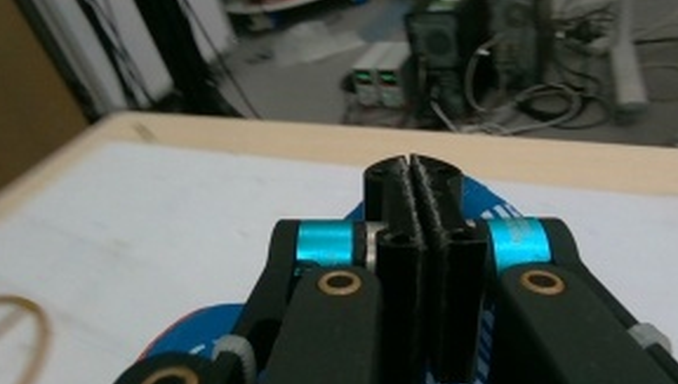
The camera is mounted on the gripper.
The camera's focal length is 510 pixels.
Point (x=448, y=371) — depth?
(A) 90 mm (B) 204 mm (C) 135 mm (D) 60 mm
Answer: A
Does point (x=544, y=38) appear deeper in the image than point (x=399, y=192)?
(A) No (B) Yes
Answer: B
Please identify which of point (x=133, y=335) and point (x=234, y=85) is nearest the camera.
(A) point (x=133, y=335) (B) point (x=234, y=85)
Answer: A
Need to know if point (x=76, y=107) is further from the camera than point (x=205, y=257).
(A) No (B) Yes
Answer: B
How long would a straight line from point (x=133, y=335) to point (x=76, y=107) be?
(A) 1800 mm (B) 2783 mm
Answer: A
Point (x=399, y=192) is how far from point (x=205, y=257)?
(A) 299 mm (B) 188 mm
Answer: A
